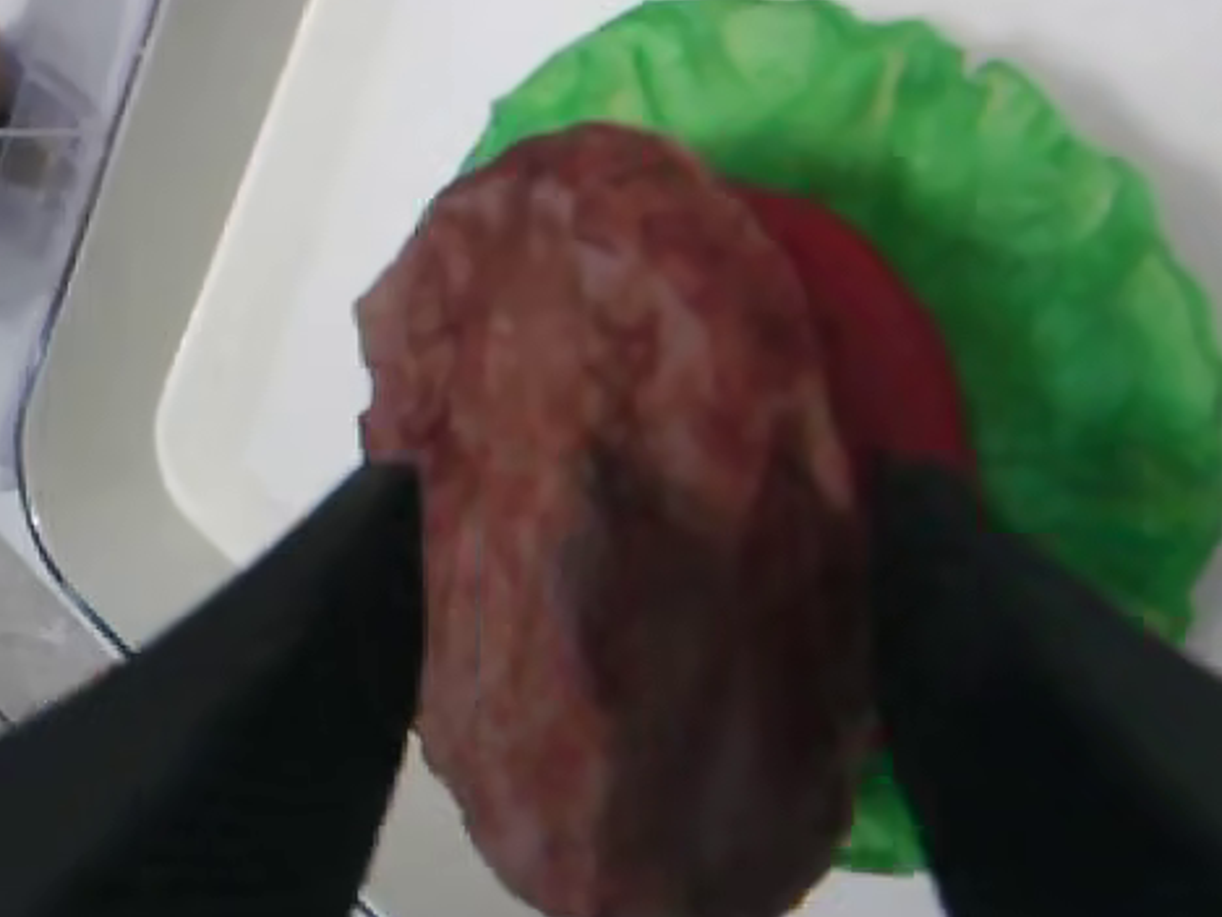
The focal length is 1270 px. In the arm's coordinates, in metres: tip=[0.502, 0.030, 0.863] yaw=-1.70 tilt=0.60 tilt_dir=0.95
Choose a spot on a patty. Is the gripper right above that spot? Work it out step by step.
Patty: at (614, 612)
Spot straight below the gripper: (645, 545)
Offset right in the image: about 0.004 m
Offset up in the image: about -0.001 m
Image right, in the arm's axes = (cos(yaw), sin(yaw)) = (cos(-1.70), sin(-1.70)) = (-0.129, -0.992)
Image up, in the arm's axes = (-sin(yaw), cos(yaw)) = (0.992, -0.129)
Move = offset right * image right + offset up * image up = 0.004 * (-0.129, -0.992) + (-0.001) * (0.992, -0.129) = (-0.002, -0.004) m
Target = tip + move = (0.502, 0.030) + (-0.002, -0.004) = (0.500, 0.026) m
Length of the move = sqrt((-0.002)^2 + (-0.004)^2) = 0.004 m
Lined up (within 0.02 m)? 0.004 < 0.02, so yes
